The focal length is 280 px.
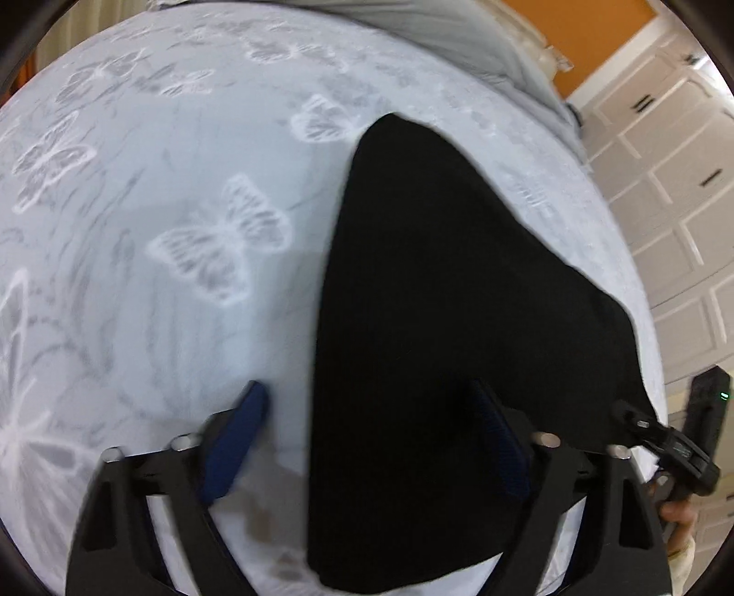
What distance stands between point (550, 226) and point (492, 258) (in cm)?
22.2

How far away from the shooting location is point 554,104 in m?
0.767

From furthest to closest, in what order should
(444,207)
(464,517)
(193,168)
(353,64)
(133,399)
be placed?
(353,64), (444,207), (193,168), (464,517), (133,399)

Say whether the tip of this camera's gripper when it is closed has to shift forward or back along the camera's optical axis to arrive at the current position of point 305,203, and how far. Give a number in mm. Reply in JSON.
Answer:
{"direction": "forward", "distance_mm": 28}

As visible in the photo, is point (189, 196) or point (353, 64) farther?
point (353, 64)

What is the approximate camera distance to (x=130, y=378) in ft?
0.285

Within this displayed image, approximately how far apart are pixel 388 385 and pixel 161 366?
4.02 inches

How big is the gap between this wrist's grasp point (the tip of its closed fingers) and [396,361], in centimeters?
1.7

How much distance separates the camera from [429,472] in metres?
0.117

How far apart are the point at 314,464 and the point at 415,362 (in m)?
0.066

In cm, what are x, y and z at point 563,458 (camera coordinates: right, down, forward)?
(5.9, 4.5, 6.2)

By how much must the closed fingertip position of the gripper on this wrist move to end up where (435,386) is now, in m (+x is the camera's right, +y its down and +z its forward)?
(0.033, 0.003, 0.002)

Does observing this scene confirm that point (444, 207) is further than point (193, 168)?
Yes

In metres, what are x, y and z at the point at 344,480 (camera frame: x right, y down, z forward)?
(-0.010, 0.073, 0.106)

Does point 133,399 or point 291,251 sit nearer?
point 133,399

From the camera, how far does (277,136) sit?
0.172 m

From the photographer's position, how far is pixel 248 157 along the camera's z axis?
15.4 cm

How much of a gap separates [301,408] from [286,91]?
0.874ft

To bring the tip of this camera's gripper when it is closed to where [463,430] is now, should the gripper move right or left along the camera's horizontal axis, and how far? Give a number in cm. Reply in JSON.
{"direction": "right", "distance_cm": 4.9}

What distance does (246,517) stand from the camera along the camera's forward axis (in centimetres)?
8.6

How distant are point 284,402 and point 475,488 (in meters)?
0.107

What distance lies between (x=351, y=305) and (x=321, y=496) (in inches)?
3.47

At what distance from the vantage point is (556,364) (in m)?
0.169

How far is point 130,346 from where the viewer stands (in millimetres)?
91

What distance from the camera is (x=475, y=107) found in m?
0.417

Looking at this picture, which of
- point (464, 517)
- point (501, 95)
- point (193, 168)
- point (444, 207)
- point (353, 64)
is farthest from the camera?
point (501, 95)

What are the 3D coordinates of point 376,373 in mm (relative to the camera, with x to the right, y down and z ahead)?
(4, 29, 127)
